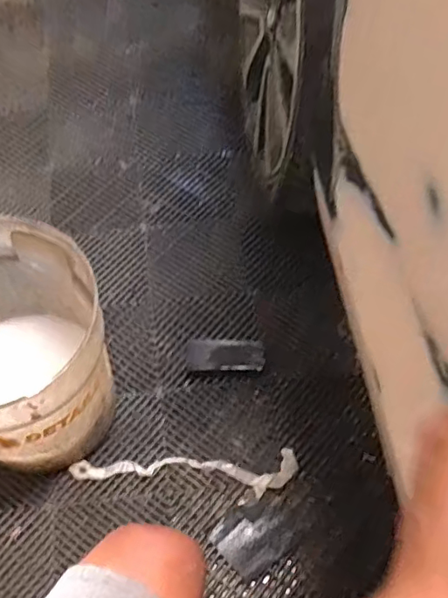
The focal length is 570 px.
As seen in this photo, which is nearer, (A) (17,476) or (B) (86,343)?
(B) (86,343)

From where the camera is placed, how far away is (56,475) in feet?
3.053

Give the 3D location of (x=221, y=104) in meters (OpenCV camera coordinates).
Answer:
(-0.010, -0.415, 1.496)

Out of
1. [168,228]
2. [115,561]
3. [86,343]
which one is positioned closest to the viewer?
[115,561]

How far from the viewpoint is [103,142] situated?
1.430 metres

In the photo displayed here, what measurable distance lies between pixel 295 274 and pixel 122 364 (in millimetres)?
396

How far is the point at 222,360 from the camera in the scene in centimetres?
107.4

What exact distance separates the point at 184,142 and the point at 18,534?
0.952m

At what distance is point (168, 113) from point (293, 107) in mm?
547

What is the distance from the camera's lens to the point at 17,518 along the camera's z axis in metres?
0.889

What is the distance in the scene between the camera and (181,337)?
1126mm

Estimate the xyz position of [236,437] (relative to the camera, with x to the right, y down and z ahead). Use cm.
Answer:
(2.1, 25.2, 99.4)

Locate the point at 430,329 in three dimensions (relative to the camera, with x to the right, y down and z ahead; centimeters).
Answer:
(18.6, 3.4, 53.3)

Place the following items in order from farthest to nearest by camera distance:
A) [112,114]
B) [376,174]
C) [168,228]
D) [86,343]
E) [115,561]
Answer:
[112,114], [168,228], [86,343], [376,174], [115,561]

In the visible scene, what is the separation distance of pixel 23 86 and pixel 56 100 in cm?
9.5

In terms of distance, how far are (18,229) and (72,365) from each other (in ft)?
0.798

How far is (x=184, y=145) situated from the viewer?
1.443 meters

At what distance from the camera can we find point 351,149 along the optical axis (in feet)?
2.274

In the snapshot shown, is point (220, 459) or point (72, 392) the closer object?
point (72, 392)

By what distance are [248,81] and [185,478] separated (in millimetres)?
846

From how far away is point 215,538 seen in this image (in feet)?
2.826

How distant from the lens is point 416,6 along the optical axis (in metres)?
0.525
